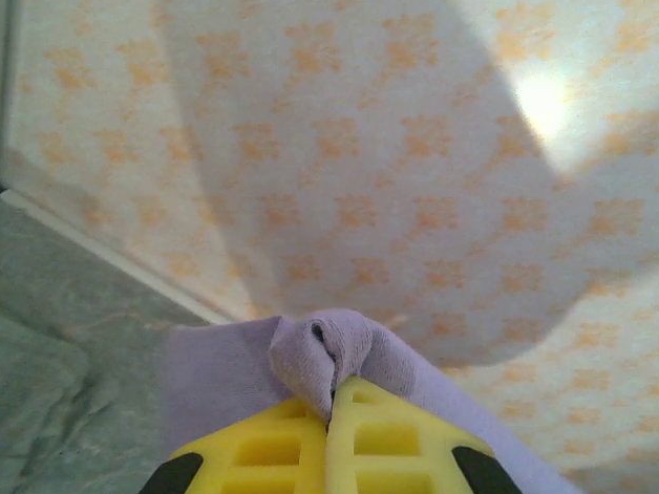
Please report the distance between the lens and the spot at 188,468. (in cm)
5.9 cm
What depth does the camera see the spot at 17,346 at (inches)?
16.2 in
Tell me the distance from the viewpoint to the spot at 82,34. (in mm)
432 mm
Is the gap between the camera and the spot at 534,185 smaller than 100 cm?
yep
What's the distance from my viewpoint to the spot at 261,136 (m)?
0.465 m
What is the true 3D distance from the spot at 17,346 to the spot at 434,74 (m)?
0.494 m
